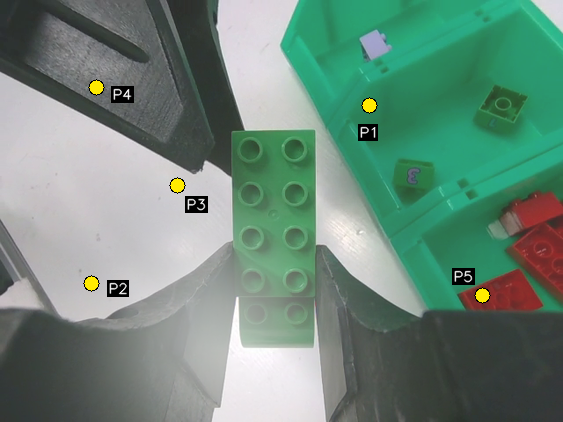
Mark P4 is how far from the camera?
The photo places mark P4 at a depth of 98 mm.
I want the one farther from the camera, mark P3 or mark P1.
Between mark P3 and mark P1, the object deeper in the scene is mark P3.
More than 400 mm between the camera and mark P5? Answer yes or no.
No.
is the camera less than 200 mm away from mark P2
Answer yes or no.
No.
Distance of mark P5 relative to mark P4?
The straight-line distance between mark P4 and mark P5 is 266 mm.
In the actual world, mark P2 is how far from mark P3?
The estimated distance from mark P3 to mark P2 is 139 mm.
